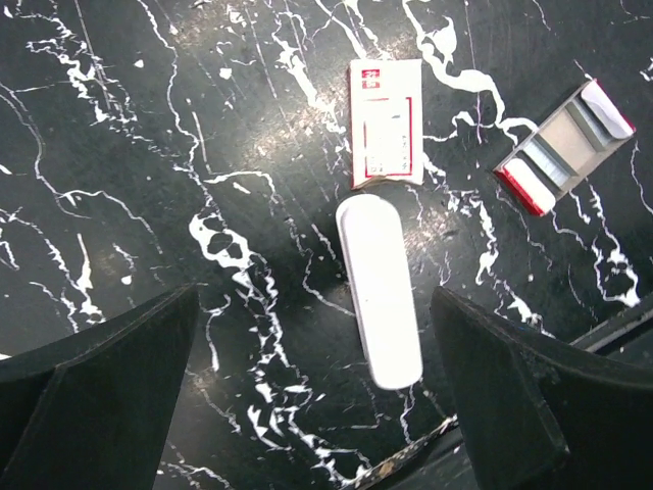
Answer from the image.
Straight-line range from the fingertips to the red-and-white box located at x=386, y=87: 130 millimetres.
